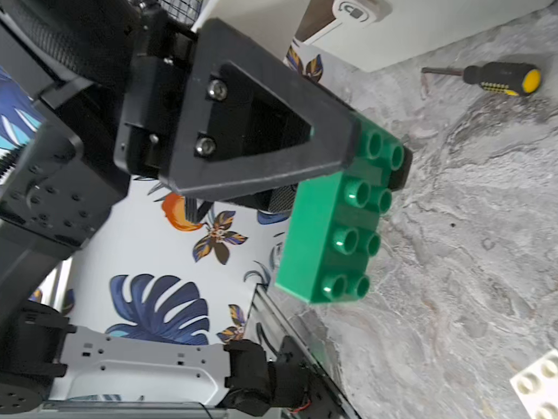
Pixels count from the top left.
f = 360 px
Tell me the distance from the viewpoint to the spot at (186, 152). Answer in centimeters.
16.9
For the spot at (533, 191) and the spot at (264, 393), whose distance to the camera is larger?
spot at (264, 393)
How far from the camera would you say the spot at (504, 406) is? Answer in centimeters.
28.5
